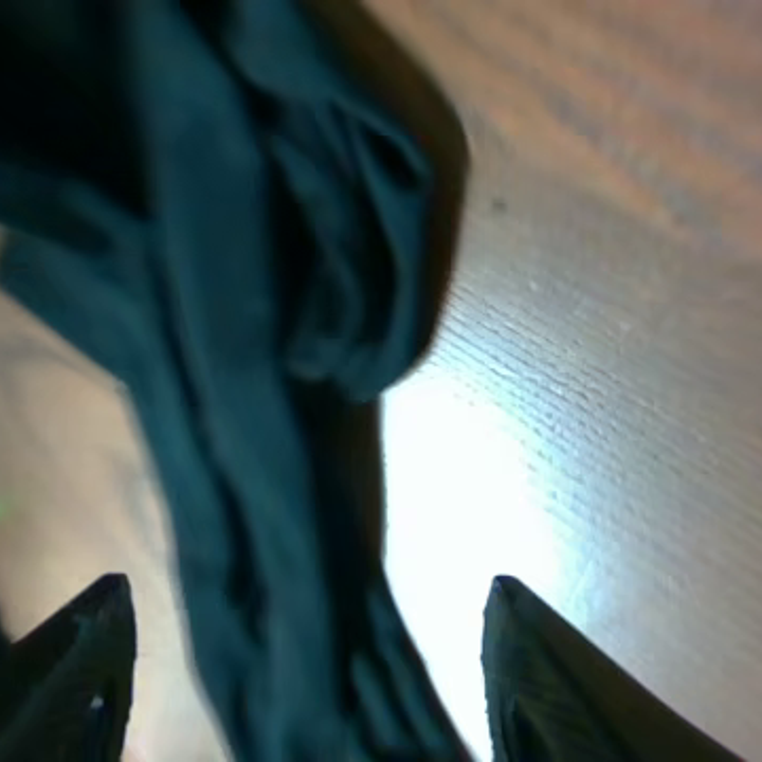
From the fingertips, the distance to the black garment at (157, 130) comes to 0.236 m.
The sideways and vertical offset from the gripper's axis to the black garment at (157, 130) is 0.063 m left and 0.047 m up.
